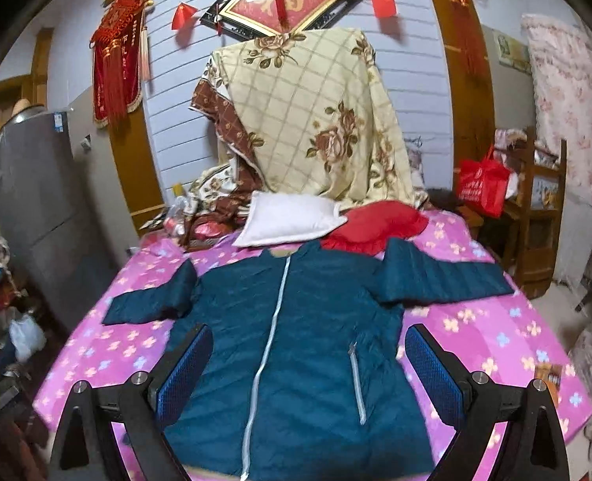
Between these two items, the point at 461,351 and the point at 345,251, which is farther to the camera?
the point at 345,251

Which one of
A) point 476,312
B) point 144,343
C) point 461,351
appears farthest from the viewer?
point 144,343

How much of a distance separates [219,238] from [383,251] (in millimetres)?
717

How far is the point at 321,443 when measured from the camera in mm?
261

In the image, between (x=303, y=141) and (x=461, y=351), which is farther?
(x=303, y=141)

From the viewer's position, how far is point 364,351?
16.01 inches

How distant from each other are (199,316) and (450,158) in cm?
147.8

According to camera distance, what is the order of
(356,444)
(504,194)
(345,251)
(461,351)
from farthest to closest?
(504,194), (345,251), (461,351), (356,444)

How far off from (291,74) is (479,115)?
43.35 inches

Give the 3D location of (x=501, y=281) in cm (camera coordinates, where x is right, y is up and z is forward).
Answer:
(57.4, -10.2, 49.3)

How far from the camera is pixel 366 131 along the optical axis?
1.024 m

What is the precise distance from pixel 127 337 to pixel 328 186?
1.035 metres

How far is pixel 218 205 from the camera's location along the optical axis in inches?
43.87

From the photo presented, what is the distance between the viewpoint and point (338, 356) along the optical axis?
0.408m

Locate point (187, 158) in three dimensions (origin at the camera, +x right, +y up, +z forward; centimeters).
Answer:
(-64.2, 49.2, 128.6)

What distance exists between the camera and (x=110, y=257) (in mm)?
1540

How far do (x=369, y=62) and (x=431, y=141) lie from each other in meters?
0.581

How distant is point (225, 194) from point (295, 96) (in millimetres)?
576

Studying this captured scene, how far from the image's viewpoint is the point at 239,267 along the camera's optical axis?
751 millimetres

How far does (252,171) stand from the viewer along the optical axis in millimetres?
1144

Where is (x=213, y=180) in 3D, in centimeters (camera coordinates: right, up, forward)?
(-41.6, 30.8, 116.1)

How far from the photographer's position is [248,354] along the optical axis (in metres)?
0.444

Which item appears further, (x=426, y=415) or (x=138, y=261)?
(x=138, y=261)
